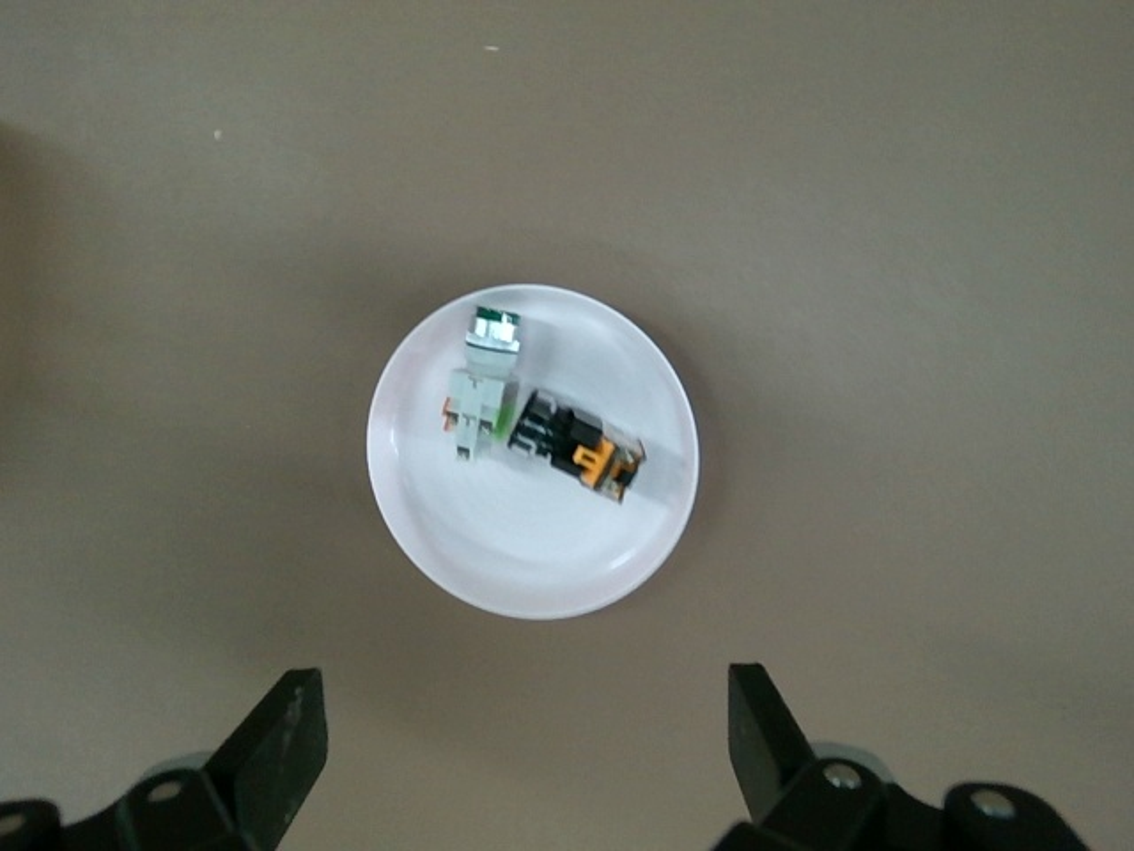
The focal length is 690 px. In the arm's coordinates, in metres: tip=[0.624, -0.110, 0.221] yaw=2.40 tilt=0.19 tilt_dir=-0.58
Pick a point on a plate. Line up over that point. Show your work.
Plate: pixel (532, 564)
Spot straight below the gripper: (615, 489)
Error right in the picture ≈ -0.052 m
Error up in the picture ≈ -0.053 m
Picture right, in the arm's axes = (cos(yaw), sin(yaw)) = (cos(2.40), sin(2.40)) = (-0.737, 0.675)
Picture up, in the arm's axes = (-sin(yaw), cos(yaw)) = (-0.675, -0.737)
Move = error right × picture right + error up × picture up = -0.052 × (-0.737, 0.675) + (-0.053) × (-0.675, -0.737) = (0.074, 0.004) m
New position = tip + move = (0.624, -0.110) + (0.074, 0.004) = (0.698, -0.106) m
Distance to move = √(0.074² + 0.004²) = 0.074 m
Already lined up (within 0.02 m)? 0.074 ≥ 0.02, so no
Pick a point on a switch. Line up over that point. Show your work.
Switch: pixel (484, 392)
Spot straight below the gripper: (615, 489)
Error right in the picture ≈ -0.066 m
Error up in the picture ≈ 0.050 m
Picture right, in the arm's axes = (cos(yaw), sin(yaw)) = (cos(2.40), sin(2.40)) = (-0.737, 0.675)
Picture up, in the arm's axes = (-sin(yaw), cos(yaw)) = (-0.675, -0.737)
Move = error right × picture right + error up × picture up = -0.066 × (-0.737, 0.675) + 0.050 × (-0.675, -0.737) = (0.015, -0.081) m
New position = tip + move = (0.624, -0.110) + (0.015, -0.081) = (0.639, -0.191) m
Distance to move = √(0.015² + (-0.081)²) = 0.082 m
Already lined up (within 0.02 m)? 0.082 ≥ 0.02, so no
